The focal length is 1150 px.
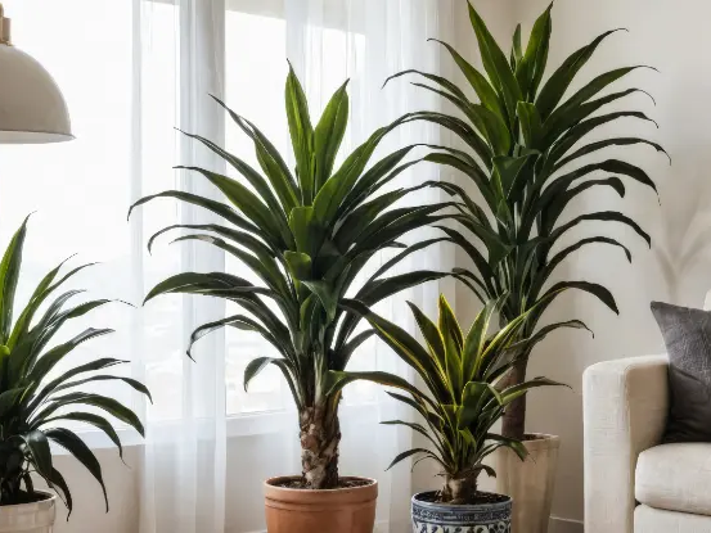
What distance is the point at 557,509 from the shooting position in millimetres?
4586

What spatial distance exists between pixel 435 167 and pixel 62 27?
1559mm

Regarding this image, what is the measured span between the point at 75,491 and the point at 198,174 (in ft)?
3.60

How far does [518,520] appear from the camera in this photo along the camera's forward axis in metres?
3.85

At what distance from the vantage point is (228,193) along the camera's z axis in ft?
10.7

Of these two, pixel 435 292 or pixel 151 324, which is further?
pixel 435 292

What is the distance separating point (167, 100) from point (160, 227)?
42 centimetres

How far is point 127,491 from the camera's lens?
3790 mm

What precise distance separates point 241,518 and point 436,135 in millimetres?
1657

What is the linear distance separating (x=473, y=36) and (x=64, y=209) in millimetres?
1959

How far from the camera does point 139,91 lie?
3754mm

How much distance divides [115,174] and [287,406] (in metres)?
1.05

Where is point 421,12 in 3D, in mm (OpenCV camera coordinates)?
(259, -1006, 4540)

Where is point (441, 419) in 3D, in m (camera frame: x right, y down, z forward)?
(0.25, 0.44, 3.33)

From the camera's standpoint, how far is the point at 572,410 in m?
4.56

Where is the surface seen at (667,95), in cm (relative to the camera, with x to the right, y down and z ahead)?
(117, -64, 426)

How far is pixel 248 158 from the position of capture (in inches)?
161

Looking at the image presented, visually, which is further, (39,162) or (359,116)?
(359,116)

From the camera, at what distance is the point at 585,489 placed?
3535 mm

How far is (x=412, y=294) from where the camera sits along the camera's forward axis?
4514mm
